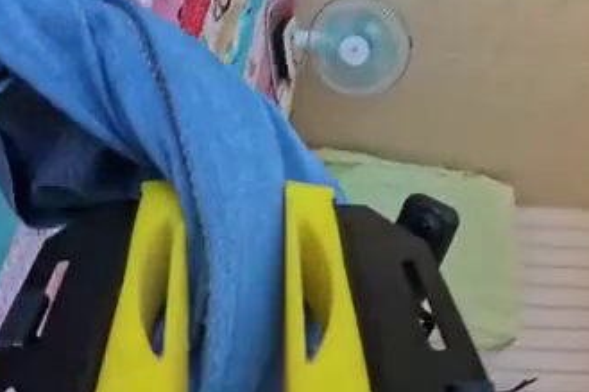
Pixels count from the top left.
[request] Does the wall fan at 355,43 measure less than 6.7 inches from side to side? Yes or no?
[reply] no
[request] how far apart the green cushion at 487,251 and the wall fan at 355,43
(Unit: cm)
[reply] around 136.2 centimetres
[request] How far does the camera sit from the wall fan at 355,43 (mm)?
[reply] around 1577 millimetres
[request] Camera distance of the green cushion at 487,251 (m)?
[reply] around 2.328 metres
